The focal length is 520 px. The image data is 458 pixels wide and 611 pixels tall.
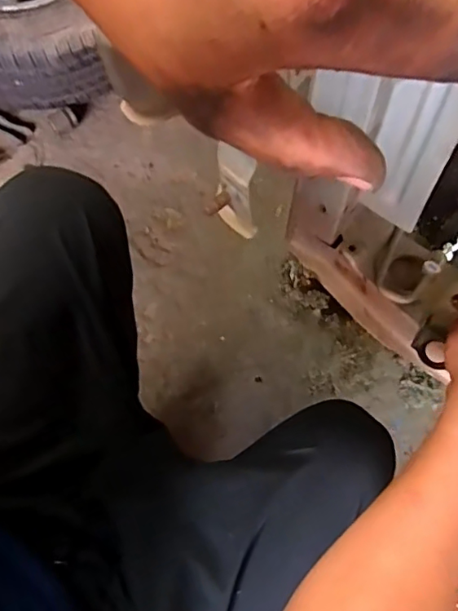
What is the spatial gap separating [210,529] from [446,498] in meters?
0.245

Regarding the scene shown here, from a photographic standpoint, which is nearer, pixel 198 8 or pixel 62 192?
pixel 198 8

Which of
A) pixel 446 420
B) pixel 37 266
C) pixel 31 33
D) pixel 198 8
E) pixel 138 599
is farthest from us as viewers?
pixel 31 33

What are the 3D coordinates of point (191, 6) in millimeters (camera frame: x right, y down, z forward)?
(-8, -69, 149)

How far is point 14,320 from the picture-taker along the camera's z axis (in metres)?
0.509

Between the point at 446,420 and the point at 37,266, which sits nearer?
the point at 446,420

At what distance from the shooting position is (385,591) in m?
0.270

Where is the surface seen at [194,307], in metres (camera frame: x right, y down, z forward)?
(-0.066, 0.024, 1.094)

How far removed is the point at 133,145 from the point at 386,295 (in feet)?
2.968

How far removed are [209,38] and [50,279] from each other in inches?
16.26

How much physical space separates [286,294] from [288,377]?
0.577ft

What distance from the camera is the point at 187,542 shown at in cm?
46.4

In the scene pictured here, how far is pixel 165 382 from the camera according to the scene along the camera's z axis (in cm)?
102.4

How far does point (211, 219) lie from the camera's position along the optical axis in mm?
1161

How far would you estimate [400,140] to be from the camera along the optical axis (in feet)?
1.431

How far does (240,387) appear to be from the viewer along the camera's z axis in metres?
1.007

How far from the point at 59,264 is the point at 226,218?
0.224 meters

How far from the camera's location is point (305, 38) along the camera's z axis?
5.58 inches

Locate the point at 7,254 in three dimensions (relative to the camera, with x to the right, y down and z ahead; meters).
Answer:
(-0.203, -0.037, 0.518)

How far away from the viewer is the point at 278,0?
0.449ft

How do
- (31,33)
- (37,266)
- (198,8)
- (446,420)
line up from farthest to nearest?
(31,33), (37,266), (446,420), (198,8)

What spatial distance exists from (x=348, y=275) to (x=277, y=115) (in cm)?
36.5
